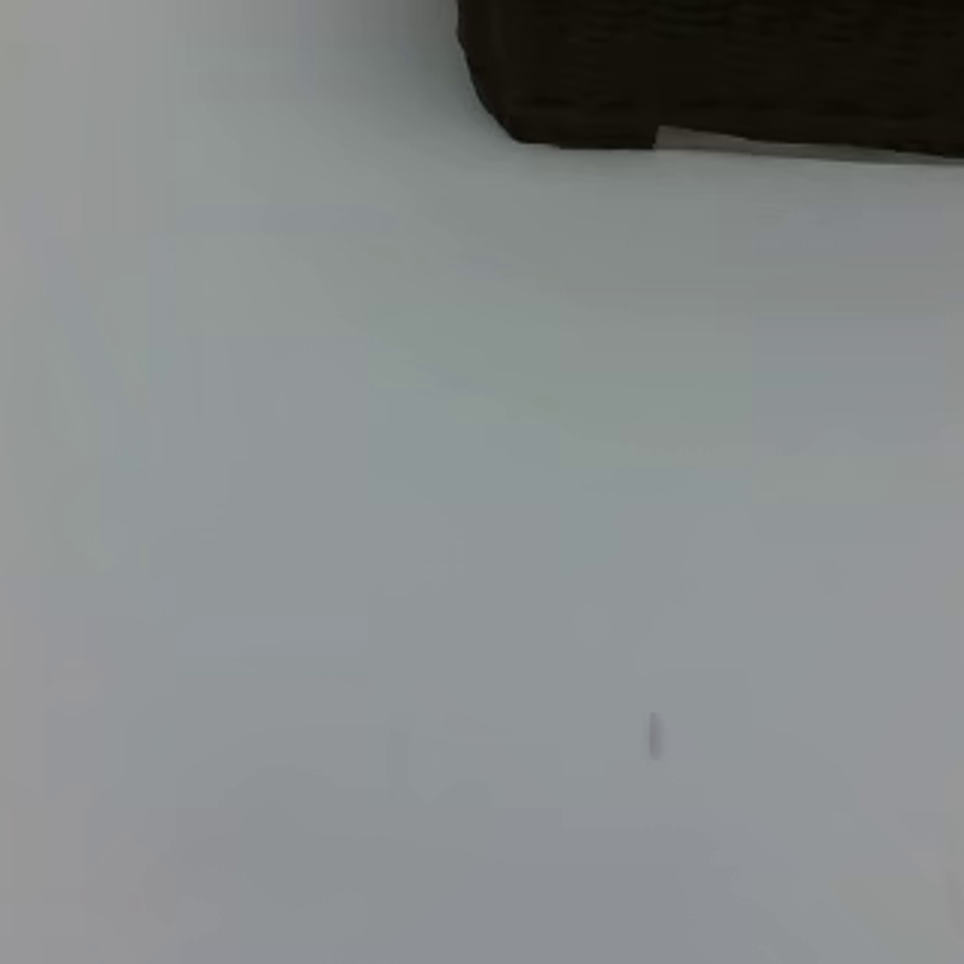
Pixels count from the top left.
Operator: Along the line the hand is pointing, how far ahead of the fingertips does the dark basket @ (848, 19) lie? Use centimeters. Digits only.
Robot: 38.3
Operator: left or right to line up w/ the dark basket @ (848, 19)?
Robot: right
